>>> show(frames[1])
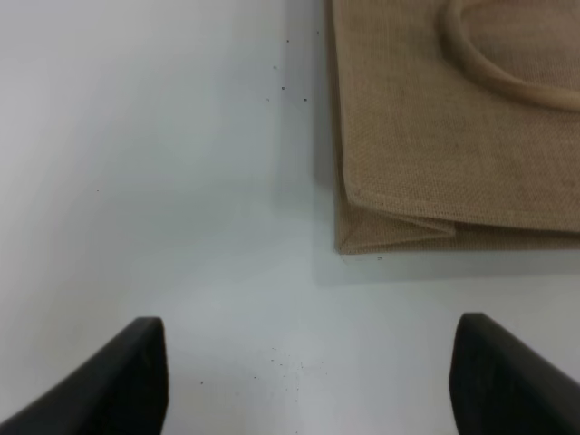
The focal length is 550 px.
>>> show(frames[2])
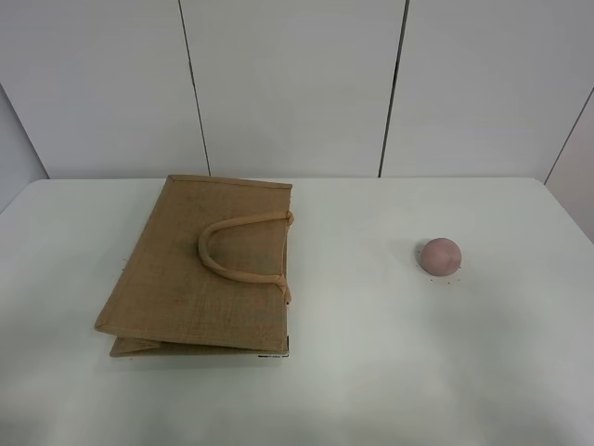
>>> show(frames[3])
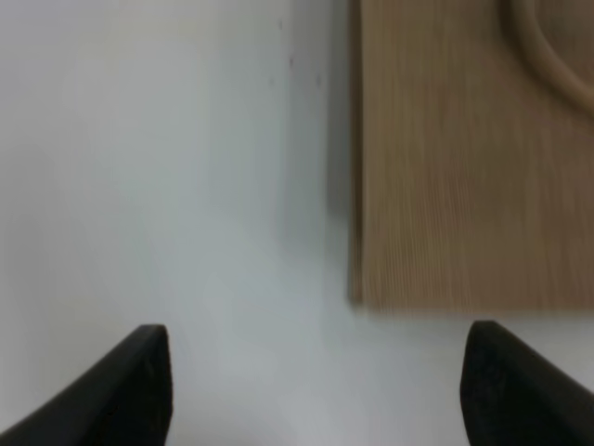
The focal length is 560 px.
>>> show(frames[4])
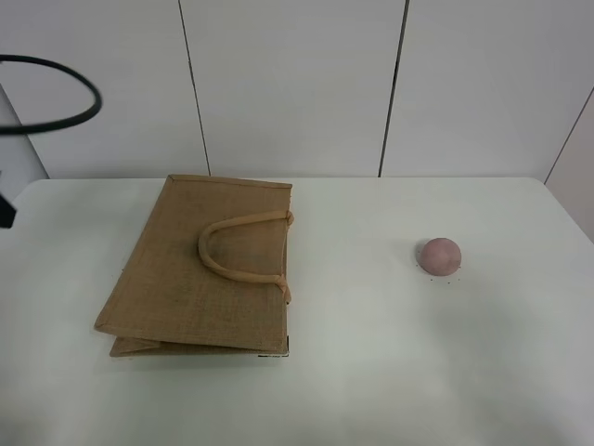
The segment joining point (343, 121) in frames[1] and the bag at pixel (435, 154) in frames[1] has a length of 2.7 inches.
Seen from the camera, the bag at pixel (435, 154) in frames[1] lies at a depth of 15.0 inches.
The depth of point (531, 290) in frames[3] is 13.4 inches.
